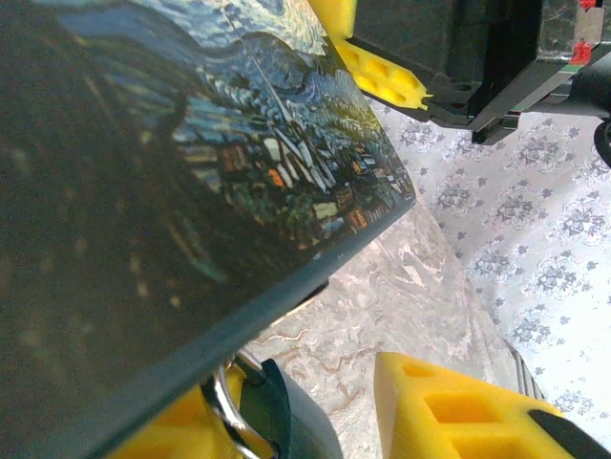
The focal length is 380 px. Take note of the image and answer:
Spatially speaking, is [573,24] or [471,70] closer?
[573,24]

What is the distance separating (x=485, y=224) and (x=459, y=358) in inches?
11.85

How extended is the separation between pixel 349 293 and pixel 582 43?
0.157 metres

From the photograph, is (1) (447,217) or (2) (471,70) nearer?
(2) (471,70)

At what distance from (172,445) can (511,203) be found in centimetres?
59.1

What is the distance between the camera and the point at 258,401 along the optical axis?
0.278ft

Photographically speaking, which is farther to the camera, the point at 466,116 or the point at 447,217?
the point at 447,217

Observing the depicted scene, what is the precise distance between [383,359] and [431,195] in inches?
21.64

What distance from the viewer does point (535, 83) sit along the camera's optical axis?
0.350ft

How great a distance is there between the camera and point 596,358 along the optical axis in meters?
0.527

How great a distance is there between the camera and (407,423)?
62mm

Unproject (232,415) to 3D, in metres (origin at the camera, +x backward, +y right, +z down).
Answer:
(-0.066, -0.014, 0.033)

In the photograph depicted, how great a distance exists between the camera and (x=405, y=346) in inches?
9.70

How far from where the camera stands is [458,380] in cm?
7.3

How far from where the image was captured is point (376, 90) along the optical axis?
0.505 feet

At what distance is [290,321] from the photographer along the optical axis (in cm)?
16.3

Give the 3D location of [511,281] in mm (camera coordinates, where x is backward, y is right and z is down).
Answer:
(-563, 304, 78)

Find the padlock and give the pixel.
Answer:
[279, 421]
